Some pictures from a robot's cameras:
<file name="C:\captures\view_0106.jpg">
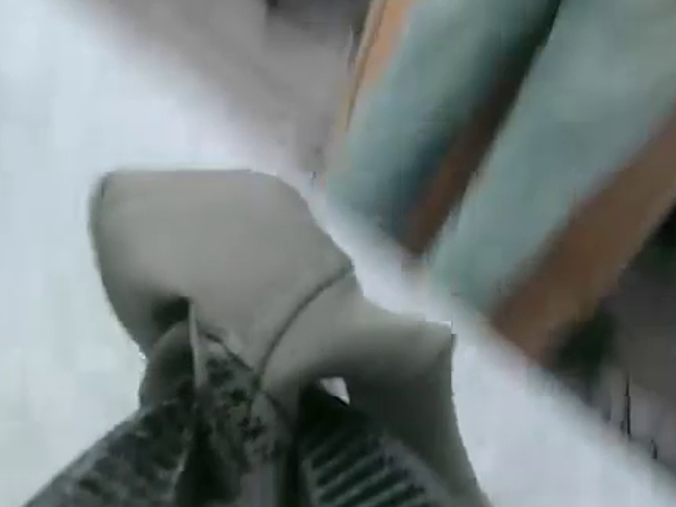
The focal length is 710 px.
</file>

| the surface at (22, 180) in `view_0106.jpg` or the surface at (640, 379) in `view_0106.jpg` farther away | the surface at (640, 379) in `view_0106.jpg` |
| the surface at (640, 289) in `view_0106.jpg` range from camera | 60 inches |
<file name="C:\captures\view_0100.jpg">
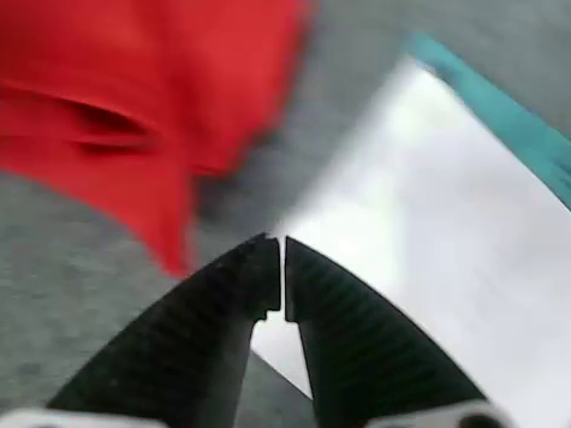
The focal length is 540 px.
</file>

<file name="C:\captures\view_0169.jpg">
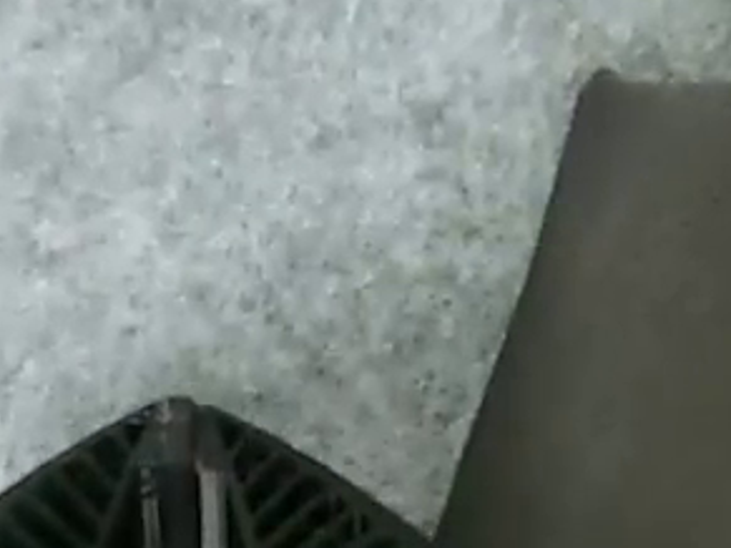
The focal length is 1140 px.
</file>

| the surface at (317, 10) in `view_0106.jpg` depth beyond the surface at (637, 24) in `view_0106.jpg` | 49 inches |
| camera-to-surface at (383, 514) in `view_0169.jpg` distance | 4 inches |
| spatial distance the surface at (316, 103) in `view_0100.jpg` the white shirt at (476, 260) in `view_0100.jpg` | 4 inches |
